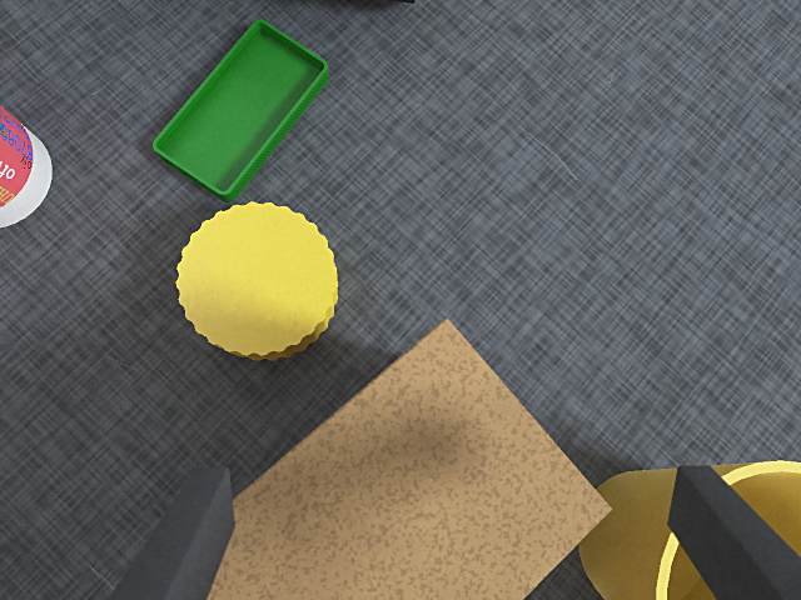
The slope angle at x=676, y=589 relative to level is 0°.
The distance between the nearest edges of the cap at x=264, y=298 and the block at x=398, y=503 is 0.028 m.
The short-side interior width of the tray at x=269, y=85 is 0.036 m.
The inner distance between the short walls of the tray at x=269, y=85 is 0.074 m.
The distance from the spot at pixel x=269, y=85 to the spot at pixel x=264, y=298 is 0.106 m.
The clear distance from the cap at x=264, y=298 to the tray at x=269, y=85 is 0.013 m.
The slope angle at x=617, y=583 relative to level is 82°.
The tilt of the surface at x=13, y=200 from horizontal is 89°.
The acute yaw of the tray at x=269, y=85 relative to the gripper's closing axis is 56°.
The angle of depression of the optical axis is 78°.
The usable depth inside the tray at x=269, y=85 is 0.008 m.
